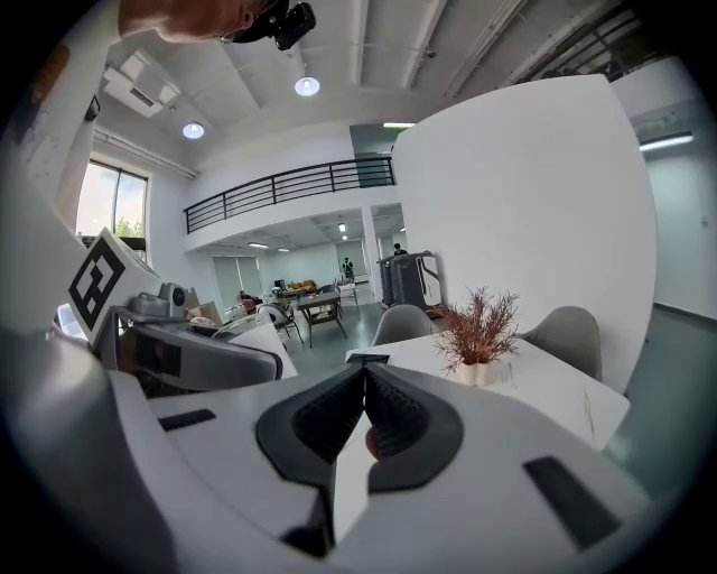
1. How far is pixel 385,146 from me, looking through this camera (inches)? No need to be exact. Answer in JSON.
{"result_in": 213}
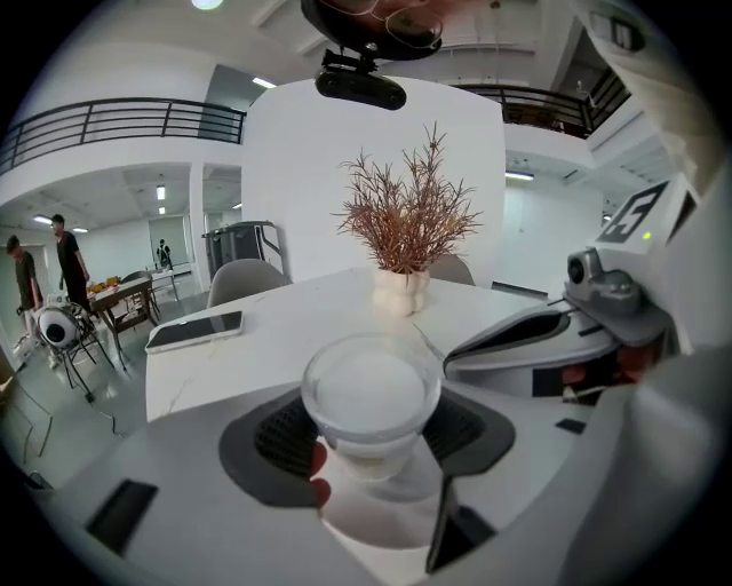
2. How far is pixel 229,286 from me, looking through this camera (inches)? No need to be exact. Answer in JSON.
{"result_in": 22}
